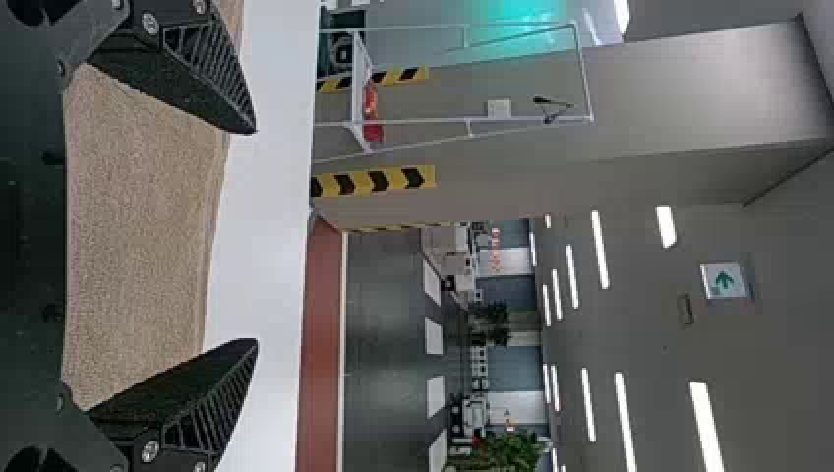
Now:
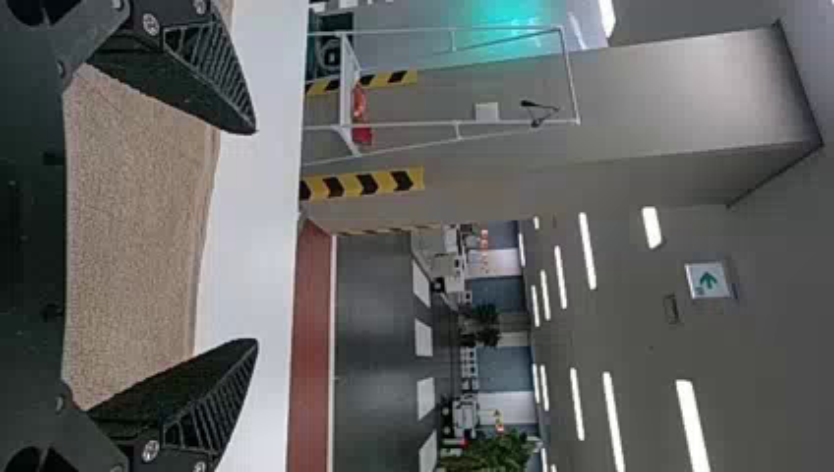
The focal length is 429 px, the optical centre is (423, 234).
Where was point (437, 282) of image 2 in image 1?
[448, 280]
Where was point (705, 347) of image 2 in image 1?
[720, 348]
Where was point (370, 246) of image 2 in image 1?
[381, 244]
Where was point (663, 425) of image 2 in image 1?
[677, 427]
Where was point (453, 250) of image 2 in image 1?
[464, 249]
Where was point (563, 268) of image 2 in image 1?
[575, 267]
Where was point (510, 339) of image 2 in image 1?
[521, 338]
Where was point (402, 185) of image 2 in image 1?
[413, 183]
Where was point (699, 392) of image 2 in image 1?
[714, 394]
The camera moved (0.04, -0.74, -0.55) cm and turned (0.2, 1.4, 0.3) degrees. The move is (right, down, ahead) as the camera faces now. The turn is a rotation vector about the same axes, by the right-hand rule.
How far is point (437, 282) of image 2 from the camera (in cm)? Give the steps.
Same point in image 1: (448, 280)
Lens distortion: small
Corrected for the turn = (448, 280) rotated by (-0.2, -1.4, -0.3) degrees = (438, 281)
Parallax in x = 438 - 437 = 1 px, too small to triangulate
Depth by eye ≈ 909.7 cm
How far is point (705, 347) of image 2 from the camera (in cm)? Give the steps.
Same point in image 1: (720, 348)
Lens distortion: small
Corrected for the turn = (720, 348) rotated by (-0.2, -1.4, -0.3) degrees = (706, 346)
Parallax in x = 706 - 705 = 1 px, too small to triangulate
Depth by eye ≈ 318.5 cm
